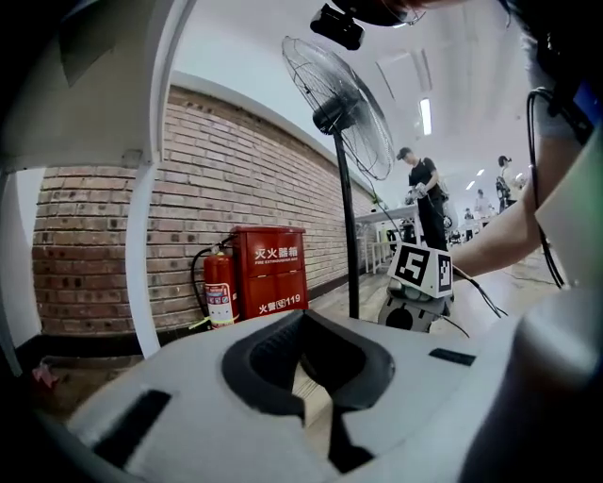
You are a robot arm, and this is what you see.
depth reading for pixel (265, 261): 23.8 inches.
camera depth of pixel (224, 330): 2.8 inches.
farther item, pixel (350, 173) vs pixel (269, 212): Pixel (350, 173).
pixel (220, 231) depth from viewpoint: 26.1 inches.
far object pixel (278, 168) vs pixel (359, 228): Pixel (359, 228).
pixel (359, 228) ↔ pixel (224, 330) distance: 73.2 inches.
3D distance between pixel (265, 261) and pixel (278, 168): 29.4 inches.
